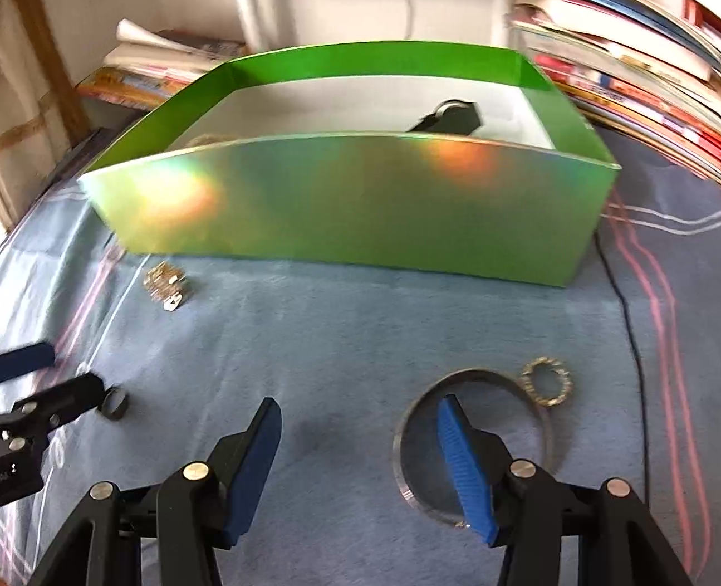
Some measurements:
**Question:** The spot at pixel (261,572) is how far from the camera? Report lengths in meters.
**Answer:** Around 0.090 m

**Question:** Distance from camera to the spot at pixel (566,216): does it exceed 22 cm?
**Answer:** No

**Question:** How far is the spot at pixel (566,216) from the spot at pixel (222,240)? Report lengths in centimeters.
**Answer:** Around 16.7 cm

